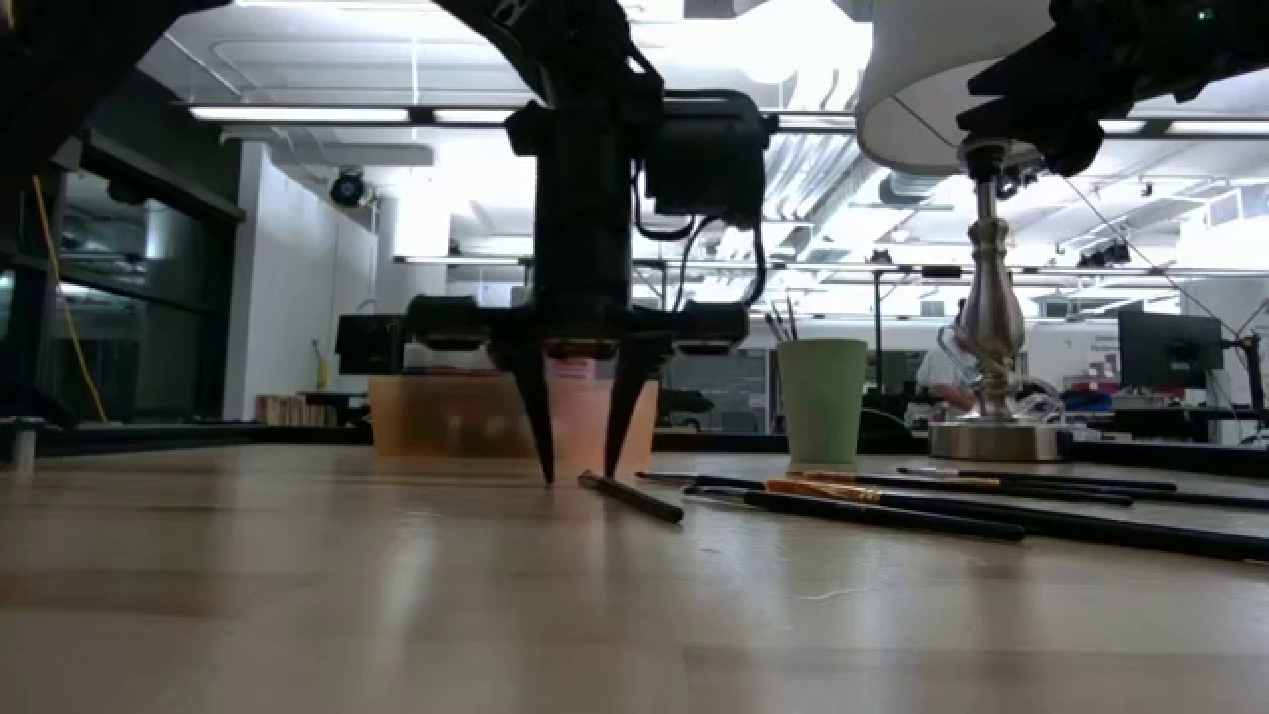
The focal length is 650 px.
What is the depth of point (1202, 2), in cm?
41.1
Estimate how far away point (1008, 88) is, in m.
0.43
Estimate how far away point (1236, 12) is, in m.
0.40
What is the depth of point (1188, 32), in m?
0.41
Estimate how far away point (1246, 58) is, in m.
0.41
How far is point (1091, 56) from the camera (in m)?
0.41
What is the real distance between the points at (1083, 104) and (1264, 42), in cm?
9.6
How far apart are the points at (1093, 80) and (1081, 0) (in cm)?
4.9
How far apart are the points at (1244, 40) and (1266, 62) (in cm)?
2.8
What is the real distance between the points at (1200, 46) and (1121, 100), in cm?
4.7
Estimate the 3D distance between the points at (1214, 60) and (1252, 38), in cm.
2.3
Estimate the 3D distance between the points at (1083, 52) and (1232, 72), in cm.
10.3
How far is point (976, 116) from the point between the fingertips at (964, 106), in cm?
2.0
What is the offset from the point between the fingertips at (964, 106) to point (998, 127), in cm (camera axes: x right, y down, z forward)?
2.8, 1.3, 0.7
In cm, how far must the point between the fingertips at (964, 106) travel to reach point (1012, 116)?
4.0
